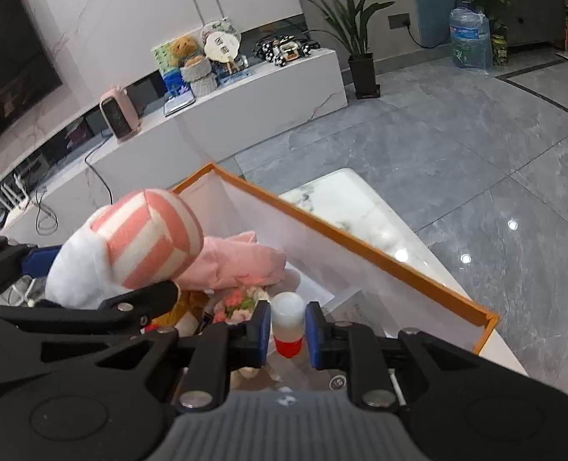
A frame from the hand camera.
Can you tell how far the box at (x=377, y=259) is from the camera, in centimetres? Close to 18.6 centimetres.
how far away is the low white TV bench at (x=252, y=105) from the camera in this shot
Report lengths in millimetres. It's roughly 1304 millimetres from the lens.
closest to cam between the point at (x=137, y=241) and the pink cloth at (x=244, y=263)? Looks like the point at (x=137, y=241).
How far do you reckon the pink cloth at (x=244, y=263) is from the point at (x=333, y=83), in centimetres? Just about 136.2 centimetres.
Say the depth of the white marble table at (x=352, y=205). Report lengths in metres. 0.387 metres, roughly.
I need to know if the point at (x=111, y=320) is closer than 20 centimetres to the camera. yep
